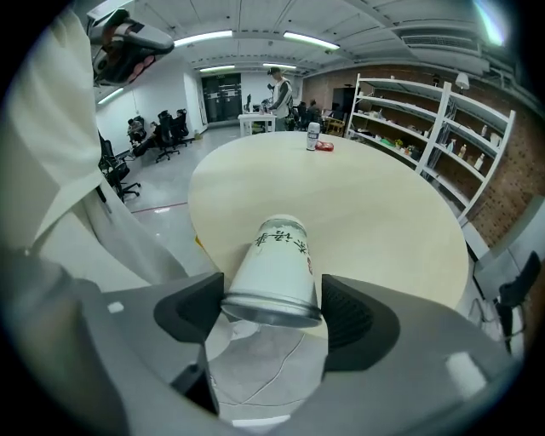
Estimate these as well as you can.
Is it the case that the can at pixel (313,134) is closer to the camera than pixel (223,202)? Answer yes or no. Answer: no
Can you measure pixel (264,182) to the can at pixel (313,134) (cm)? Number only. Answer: 29.2
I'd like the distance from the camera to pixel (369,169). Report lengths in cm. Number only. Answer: 37.4
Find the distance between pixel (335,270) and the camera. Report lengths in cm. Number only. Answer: 14.0
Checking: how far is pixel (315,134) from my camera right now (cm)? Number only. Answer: 40.2
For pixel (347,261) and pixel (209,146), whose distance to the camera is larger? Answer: pixel (209,146)
